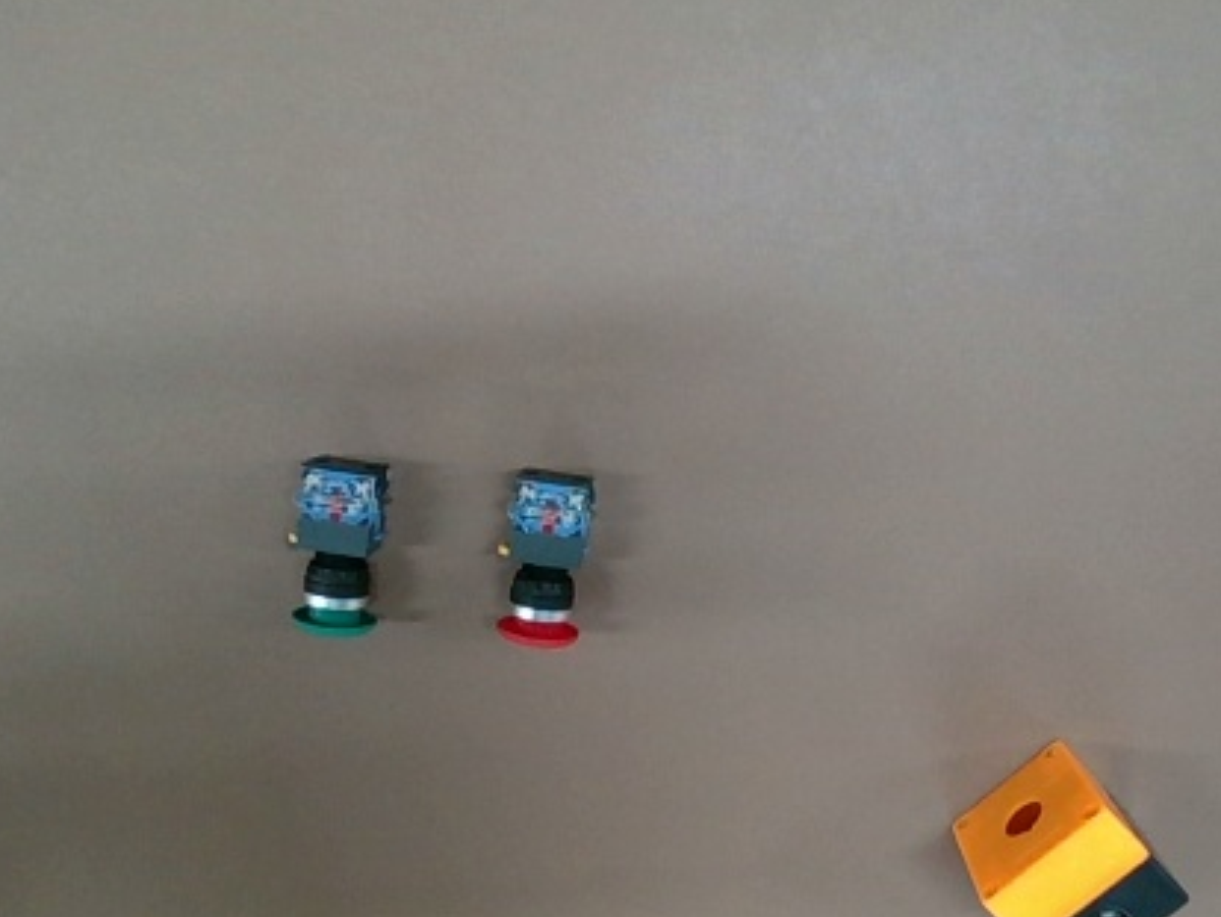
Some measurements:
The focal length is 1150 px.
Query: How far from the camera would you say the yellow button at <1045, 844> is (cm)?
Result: 52
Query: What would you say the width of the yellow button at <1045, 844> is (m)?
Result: 0.07
